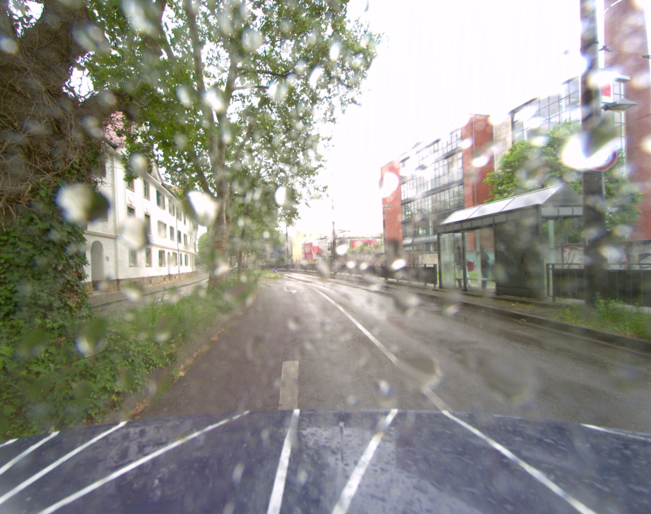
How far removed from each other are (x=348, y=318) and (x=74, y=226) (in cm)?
674

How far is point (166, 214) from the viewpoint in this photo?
29571mm

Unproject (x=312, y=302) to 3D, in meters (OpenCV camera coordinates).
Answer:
(-0.64, 1.88, 11.75)

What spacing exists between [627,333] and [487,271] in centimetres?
568

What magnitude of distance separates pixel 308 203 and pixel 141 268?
1491cm

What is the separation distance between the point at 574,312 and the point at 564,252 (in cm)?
183

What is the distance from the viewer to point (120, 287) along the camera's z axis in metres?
18.6

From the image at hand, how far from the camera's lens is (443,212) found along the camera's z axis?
129 feet

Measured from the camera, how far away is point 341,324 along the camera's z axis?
7593mm

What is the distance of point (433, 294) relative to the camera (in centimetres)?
1229

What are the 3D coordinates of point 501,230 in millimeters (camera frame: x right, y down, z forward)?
(5249, -783, 9385)

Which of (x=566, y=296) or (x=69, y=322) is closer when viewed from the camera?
(x=69, y=322)

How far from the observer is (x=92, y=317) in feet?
10.9

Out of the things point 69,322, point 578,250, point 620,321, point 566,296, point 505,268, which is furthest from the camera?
point 578,250

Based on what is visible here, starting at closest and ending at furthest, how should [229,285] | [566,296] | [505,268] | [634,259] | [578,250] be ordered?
1. [566,296]
2. [505,268]
3. [229,285]
4. [634,259]
5. [578,250]

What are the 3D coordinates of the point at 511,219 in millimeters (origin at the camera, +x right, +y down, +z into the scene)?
(5299, -1073, 9041)

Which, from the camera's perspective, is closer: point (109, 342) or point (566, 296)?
point (109, 342)

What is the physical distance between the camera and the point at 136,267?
21188mm

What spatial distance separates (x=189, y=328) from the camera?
505 centimetres

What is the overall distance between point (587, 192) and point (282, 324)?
27.0 m

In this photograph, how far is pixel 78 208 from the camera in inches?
132

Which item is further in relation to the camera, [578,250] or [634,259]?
[578,250]

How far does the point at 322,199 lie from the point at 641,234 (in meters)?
33.6
